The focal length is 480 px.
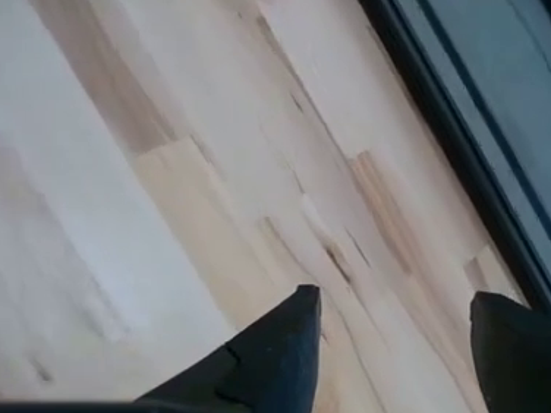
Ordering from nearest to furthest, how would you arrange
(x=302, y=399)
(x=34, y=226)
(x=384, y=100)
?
(x=302, y=399)
(x=34, y=226)
(x=384, y=100)

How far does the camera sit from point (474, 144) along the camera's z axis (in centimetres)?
36.9

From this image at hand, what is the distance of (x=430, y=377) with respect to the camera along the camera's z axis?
30.9 centimetres

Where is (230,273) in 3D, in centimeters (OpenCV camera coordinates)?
(-2.4, 3.7, 27.1)

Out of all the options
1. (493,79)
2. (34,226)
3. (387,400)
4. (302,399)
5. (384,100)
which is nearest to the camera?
(302,399)

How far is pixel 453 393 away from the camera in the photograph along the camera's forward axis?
314 millimetres

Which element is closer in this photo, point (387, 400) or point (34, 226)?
point (34, 226)

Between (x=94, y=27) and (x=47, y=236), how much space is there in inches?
4.68

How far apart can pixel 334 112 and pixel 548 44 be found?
98.23 inches

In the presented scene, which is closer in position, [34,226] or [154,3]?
[34,226]

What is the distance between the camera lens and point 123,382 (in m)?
0.232

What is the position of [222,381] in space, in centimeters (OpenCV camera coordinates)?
(-0.7, 2.3, 6.4)

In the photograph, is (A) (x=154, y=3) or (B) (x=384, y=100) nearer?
(A) (x=154, y=3)

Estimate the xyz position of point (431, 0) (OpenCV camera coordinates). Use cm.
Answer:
(64.5, -85.0, 191.1)

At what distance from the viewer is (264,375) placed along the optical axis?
2.58 inches

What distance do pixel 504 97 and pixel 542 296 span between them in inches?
72.67

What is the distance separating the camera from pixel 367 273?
31.1 centimetres

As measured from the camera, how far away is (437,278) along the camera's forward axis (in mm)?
337

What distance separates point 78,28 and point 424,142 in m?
0.247

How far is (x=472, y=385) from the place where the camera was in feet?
1.059

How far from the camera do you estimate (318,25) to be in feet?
1.168

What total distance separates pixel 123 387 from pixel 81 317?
3.8 centimetres

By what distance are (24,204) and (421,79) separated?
0.286m
